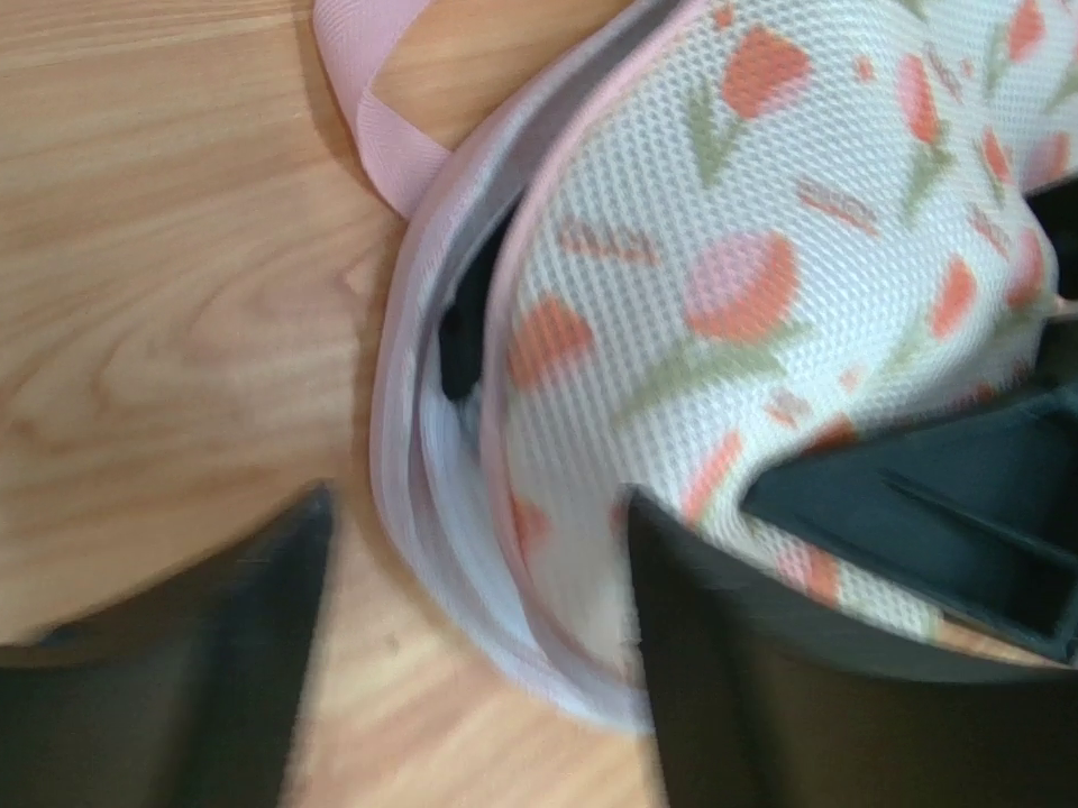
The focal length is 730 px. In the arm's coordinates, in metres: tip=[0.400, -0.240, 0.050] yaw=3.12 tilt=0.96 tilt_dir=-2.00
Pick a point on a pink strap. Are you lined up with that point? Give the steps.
Pink strap: at (398, 144)
Going straight down, the gripper lands at: (413, 487)
Offset right in the picture ≈ -0.006 m
Offset up in the picture ≈ 0.081 m
Picture right, in the arm's axes = (cos(yaw), sin(yaw)) = (cos(3.12), sin(3.12)) = (-1.000, 0.022)
Picture up, in the arm's axes = (-sin(yaw), cos(yaw)) = (-0.022, -1.000)
Move = offset right × picture right + offset up × picture up = -0.006 × (-1.000, 0.022) + 0.081 × (-0.022, -1.000) = (0.004, -0.081) m
New position = tip + move = (0.400, -0.240) + (0.004, -0.081) = (0.404, -0.321) m
Length of the move = √(0.004² + (-0.081)²) = 0.081 m
Lined up (within 0.02 m)? 0.081 ≥ 0.02, so no
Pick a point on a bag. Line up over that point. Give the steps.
Bag: at (727, 259)
Going straight down, the gripper lands at: (413, 487)
Offset right in the picture ≈ 0.057 m
Offset up in the picture ≈ 0.054 m
Picture right, in the arm's axes = (cos(yaw), sin(yaw)) = (cos(3.12), sin(3.12)) = (-1.000, 0.022)
Picture up, in the arm's axes = (-sin(yaw), cos(yaw)) = (-0.022, -1.000)
Move = offset right × picture right + offset up × picture up = 0.057 × (-1.000, 0.022) + 0.054 × (-0.022, -1.000) = (-0.058, -0.053) m
New position = tip + move = (0.400, -0.240) + (-0.058, -0.053) = (0.342, -0.293) m
Length of the move = √((-0.058)² + (-0.053)²) = 0.079 m
Lined up to begin with (within 0.02 m)? 0.079 ≥ 0.02, so no
